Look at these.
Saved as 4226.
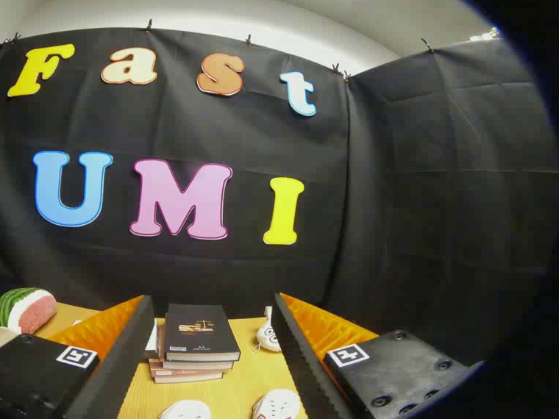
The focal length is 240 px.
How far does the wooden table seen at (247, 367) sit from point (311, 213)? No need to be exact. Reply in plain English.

Roughly 789 mm in a straight line.

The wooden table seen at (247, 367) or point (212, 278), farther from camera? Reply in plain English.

Probably point (212, 278).

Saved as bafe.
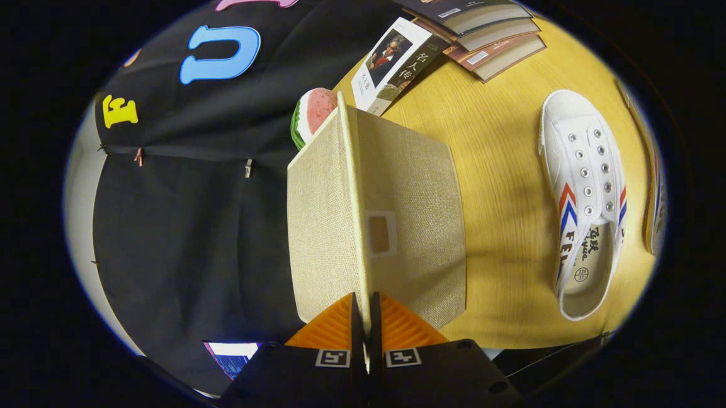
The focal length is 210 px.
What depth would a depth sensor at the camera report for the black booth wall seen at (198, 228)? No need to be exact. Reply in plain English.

Roughly 777 mm.

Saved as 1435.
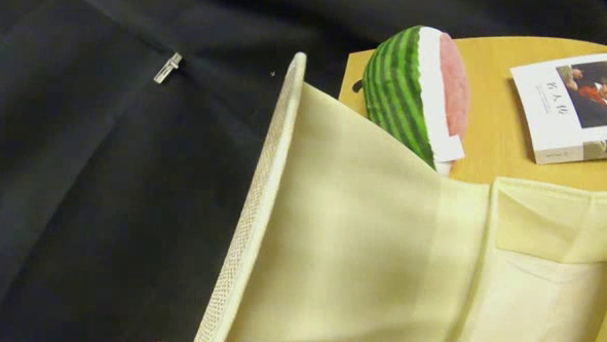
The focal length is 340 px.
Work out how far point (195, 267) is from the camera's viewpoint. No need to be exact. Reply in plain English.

Maybe 821 mm.

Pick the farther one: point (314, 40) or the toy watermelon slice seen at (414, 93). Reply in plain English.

point (314, 40)

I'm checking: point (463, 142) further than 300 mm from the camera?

yes

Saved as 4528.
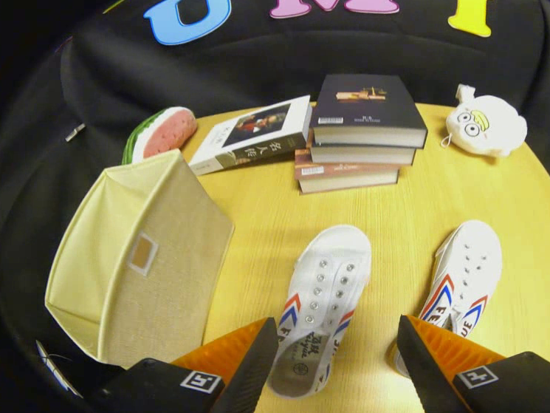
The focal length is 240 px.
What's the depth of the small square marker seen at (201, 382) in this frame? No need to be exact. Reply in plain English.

The camera is 66 mm from the small square marker seen at (201, 382).

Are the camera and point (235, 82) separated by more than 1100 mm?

no

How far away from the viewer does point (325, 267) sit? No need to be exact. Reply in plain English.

Looks like 272 mm.

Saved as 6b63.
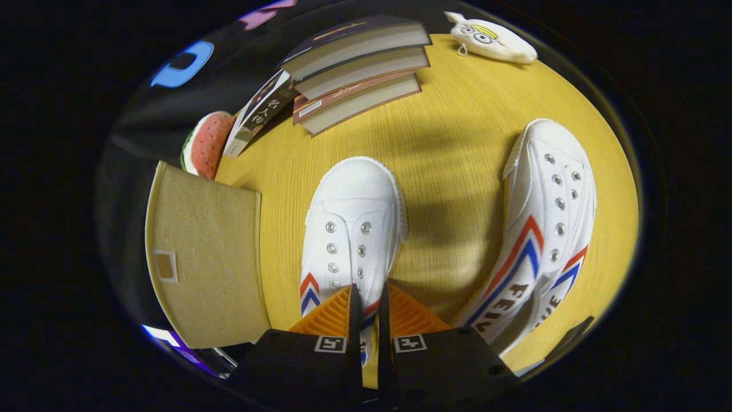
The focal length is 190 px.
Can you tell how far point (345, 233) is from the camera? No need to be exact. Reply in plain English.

I'd say 154 mm.

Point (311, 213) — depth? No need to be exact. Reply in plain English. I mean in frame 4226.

Estimated at 1120 mm.

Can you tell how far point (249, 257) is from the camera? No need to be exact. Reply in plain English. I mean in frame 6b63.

Approximately 230 mm.

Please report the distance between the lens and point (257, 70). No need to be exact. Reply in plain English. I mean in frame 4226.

Its depth is about 990 mm.

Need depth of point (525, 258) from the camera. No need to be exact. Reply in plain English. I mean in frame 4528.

Depth: 203 mm.

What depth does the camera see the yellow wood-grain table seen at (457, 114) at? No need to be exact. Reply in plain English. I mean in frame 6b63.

Roughly 166 mm from the viewpoint.

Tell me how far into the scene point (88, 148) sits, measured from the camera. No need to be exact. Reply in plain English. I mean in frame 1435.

649 mm, roughly.

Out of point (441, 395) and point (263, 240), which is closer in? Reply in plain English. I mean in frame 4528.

Point (441, 395).

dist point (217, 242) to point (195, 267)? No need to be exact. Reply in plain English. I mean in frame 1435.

It's about 102 mm.

